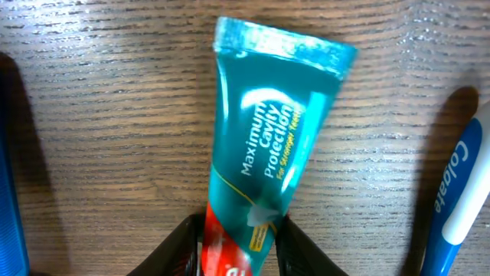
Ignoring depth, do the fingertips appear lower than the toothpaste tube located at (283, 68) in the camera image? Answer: yes
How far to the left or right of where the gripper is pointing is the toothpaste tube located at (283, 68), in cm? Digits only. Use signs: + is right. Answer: 1.0
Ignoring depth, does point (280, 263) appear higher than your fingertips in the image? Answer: no
